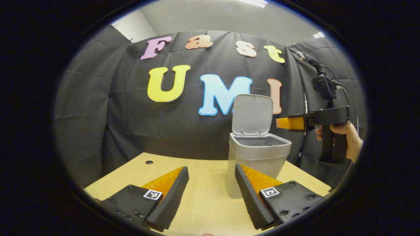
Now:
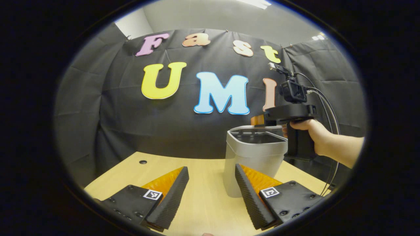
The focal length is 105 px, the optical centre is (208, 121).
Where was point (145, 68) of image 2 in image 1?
[150, 72]
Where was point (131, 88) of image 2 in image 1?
[137, 91]
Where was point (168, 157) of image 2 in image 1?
[174, 157]
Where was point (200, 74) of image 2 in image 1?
[204, 77]
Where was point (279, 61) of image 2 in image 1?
[283, 60]
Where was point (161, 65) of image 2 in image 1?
[166, 68]
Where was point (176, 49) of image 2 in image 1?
[179, 52]
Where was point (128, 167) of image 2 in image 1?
[134, 167]
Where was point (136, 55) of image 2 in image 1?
[140, 59]
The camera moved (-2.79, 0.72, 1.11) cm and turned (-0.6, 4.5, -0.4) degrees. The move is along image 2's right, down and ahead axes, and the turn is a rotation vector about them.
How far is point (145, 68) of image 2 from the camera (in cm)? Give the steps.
In image 1: (150, 72)
Lens distortion: too large to triangulate
Estimated depth: about 67.1 cm
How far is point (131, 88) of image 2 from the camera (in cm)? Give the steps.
In image 1: (137, 91)
Lens distortion: too large to triangulate
Estimated depth: about 67.8 cm
